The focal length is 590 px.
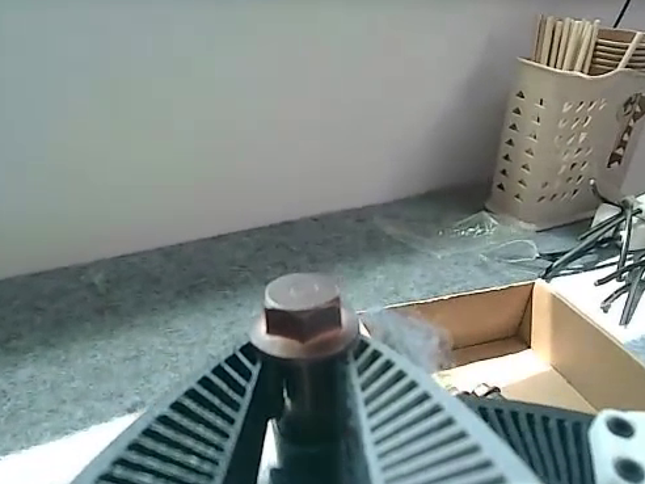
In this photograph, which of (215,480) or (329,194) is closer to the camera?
(215,480)

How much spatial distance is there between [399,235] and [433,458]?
45.6cm

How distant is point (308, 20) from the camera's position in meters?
0.466

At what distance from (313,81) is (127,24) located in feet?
0.506

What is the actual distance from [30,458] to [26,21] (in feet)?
0.874

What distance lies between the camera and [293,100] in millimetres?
494

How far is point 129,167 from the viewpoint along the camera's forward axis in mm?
459

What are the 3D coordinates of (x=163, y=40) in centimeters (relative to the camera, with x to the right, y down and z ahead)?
(-11.4, -14.4, 42.4)

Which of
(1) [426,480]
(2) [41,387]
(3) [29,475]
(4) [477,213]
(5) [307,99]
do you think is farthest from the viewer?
(4) [477,213]

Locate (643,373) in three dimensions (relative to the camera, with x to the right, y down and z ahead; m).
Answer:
(0.196, 0.080, 0.364)

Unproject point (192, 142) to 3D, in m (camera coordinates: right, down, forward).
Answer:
(-0.104, -0.080, 0.472)

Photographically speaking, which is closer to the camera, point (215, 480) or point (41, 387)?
point (215, 480)

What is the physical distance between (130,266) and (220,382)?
374mm

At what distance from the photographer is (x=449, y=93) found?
0.567 meters

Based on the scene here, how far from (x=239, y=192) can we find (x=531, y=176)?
27.8cm

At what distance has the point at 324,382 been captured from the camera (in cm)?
11.6

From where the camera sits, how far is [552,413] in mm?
132

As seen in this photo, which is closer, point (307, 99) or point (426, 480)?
point (426, 480)

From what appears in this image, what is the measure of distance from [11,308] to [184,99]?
19.4 centimetres

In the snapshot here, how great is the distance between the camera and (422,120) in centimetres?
56.8

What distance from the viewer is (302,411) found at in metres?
0.118

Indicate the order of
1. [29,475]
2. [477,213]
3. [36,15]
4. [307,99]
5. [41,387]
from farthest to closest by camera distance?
[477,213], [307,99], [36,15], [41,387], [29,475]

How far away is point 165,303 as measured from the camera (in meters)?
0.423
